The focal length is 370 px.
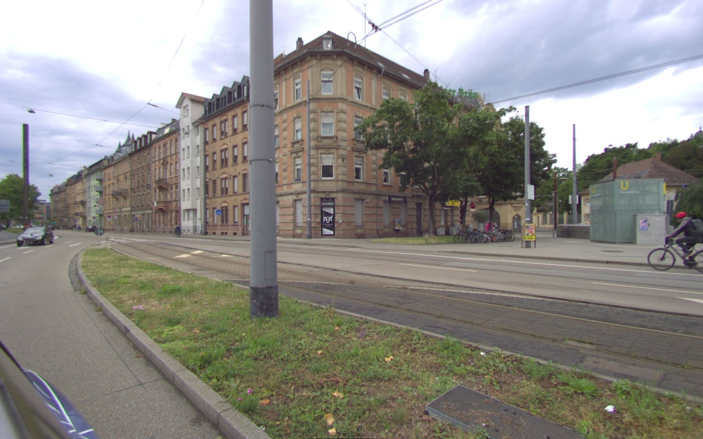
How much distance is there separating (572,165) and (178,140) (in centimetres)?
5277

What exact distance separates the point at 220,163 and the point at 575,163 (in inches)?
1661

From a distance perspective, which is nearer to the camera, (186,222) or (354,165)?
(354,165)

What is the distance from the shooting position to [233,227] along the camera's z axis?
41.1 m

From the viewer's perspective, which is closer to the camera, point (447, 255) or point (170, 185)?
point (447, 255)

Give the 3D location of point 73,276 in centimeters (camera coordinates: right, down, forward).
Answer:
(-826, 173, 1108)

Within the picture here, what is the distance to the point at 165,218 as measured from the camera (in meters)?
57.2

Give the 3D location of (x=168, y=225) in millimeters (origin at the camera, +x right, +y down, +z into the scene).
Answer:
(-27366, 1130, 56217)

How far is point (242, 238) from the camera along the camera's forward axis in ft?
127

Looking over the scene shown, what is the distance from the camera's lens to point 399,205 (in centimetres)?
3647

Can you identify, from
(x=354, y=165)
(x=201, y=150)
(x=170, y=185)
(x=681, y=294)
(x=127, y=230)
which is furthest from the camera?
(x=127, y=230)

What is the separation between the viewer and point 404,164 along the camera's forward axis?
26224 millimetres

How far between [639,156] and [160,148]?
95.6 m

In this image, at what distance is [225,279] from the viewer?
387 inches

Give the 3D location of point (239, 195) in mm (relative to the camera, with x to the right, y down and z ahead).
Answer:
(-11648, -2419, 39954)

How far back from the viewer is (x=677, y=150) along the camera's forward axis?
76.2m

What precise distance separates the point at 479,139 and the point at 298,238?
17.0 m

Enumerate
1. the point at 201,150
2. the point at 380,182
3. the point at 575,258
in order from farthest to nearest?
the point at 201,150 → the point at 380,182 → the point at 575,258

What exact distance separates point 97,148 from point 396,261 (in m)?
17.6

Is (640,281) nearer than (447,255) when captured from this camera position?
Yes

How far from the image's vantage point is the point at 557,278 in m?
9.83

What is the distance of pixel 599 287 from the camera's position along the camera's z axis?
27.0 ft

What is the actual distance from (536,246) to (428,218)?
12.6m
